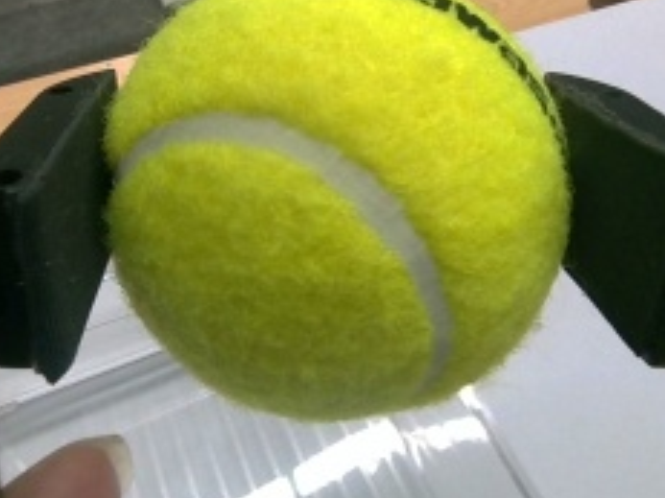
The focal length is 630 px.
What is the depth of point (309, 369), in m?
0.086
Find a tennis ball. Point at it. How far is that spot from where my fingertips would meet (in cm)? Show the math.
Where the fingertips would meet: at (315, 143), depth: about 10.8 cm
Tennis ball: at (335, 205), depth: about 7.7 cm
Ahead = object depth - fingertip depth = 7.7 - 10.8 = -3.1 cm
Right of the fingertips: about 0.1 cm
Down from the fingertips: about 0.9 cm
Straight-line distance = sqrt(ahead^2 + right^2 + down^2) = sqrt((-3.1)^2 + 0.1^2 + 0.9^2) = 3.2 cm
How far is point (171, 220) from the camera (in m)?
0.086
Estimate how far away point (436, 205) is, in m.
0.078
